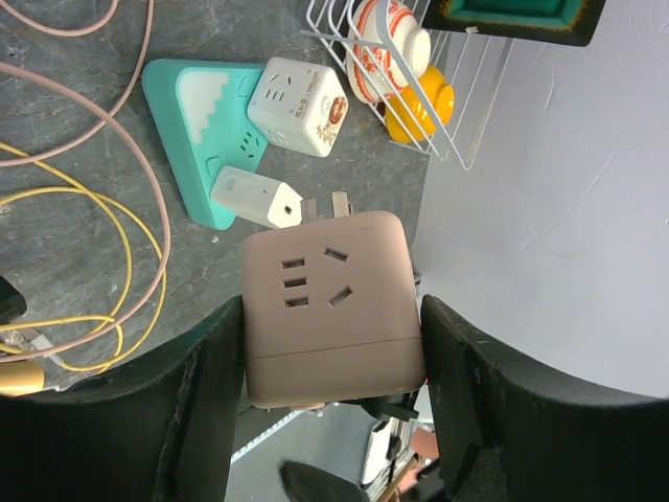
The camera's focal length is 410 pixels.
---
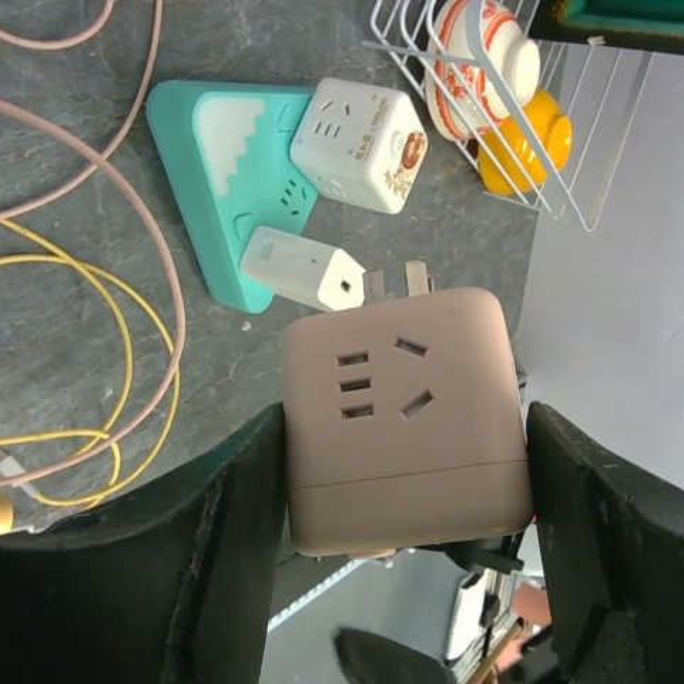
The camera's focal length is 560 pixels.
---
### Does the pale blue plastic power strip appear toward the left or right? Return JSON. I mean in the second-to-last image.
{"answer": "left"}

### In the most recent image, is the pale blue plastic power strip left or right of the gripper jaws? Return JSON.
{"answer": "left"}

